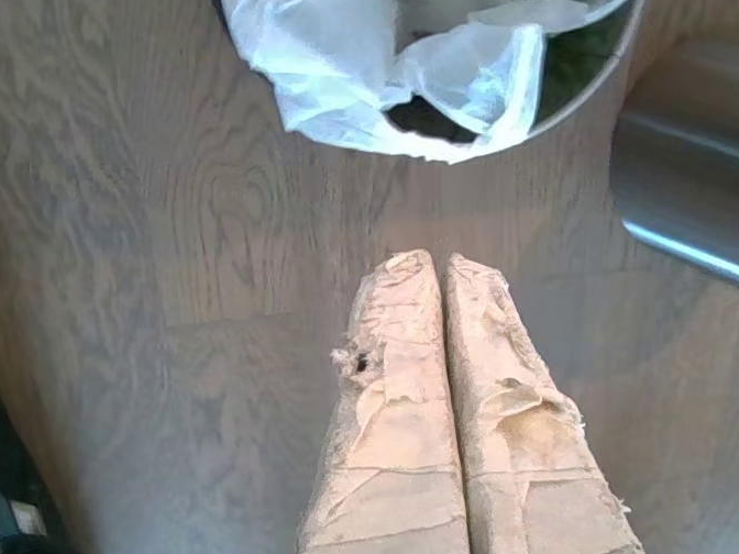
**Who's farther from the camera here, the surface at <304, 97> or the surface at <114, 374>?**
The surface at <114, 374>

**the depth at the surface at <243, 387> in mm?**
744 mm

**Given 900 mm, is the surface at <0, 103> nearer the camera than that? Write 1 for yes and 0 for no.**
1

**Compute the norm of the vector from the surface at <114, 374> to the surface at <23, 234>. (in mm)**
161 mm

